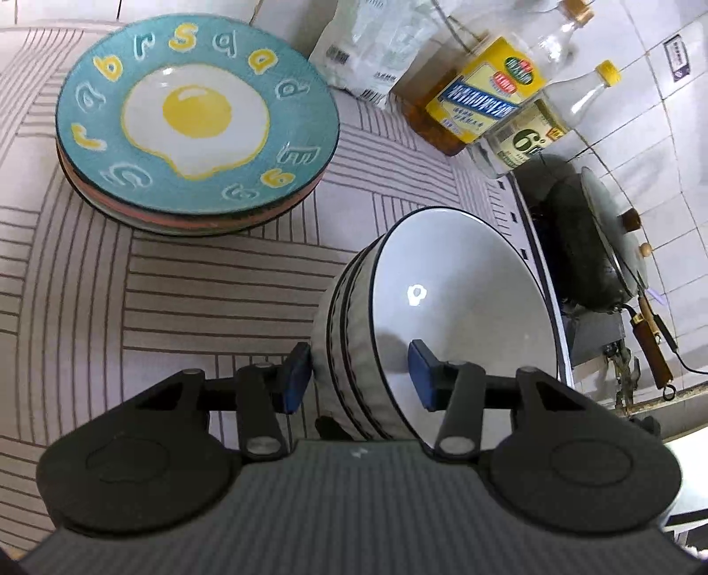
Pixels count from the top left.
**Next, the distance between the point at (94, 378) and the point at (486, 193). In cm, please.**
44.2 centimetres

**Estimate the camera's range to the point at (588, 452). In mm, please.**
51 millimetres

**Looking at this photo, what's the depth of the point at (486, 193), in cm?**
40.6 centimetres

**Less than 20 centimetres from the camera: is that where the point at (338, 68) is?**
no

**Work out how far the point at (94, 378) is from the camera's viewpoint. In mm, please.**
117 millimetres

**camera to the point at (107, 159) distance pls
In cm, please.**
13.6 centimetres

